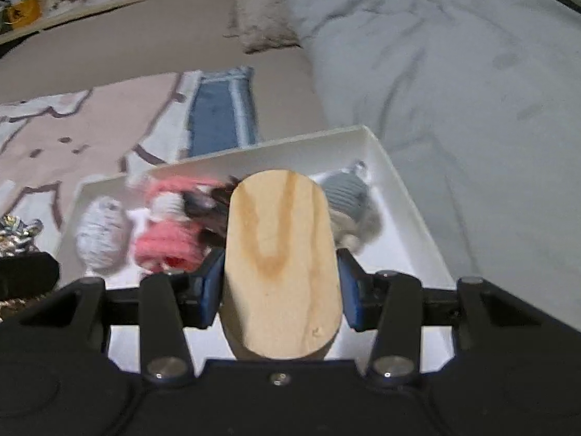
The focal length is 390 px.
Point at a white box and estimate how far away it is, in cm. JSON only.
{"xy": [403, 244], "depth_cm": 32.0}
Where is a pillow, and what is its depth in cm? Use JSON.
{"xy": [262, 22], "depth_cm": 72.3}
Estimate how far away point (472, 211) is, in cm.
24.9
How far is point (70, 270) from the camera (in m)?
0.318
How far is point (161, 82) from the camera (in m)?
0.600
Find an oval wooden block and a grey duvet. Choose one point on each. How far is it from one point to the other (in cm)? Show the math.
Oval wooden block: at (282, 296), depth ≈ 11.2 cm
Grey duvet: at (536, 139), depth ≈ 23.1 cm
Offset in the image plane ≈ 18.7 cm
Depth offset = 23.1 − 11.2 = 11.9 cm
Total distance = √(offset in the image plane² + depth offset²) = √(18.7² + 11.9²) = 22.2 cm
